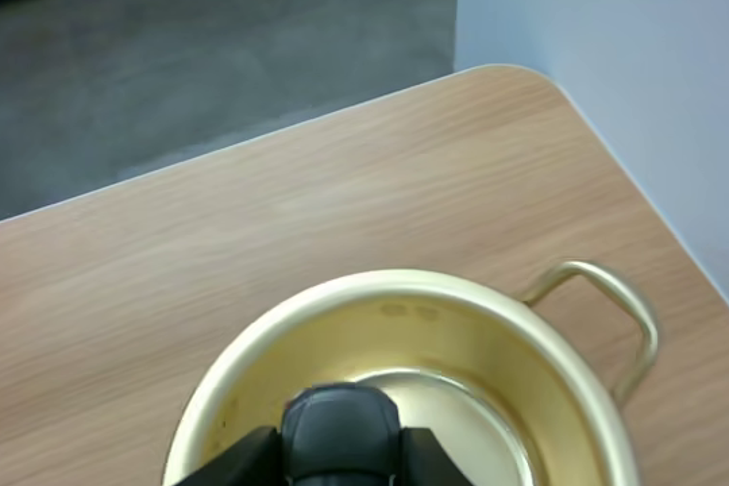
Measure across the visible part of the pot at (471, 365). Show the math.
Real size ≈ 14.7 cm
Opposite edges: (229, 346), (621, 422)
Size in pixels = sqrt((621 - 229)^2 + (422 - 346)^2) = 399 px
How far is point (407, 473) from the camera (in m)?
0.100
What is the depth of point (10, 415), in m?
0.266
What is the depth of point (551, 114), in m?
0.348
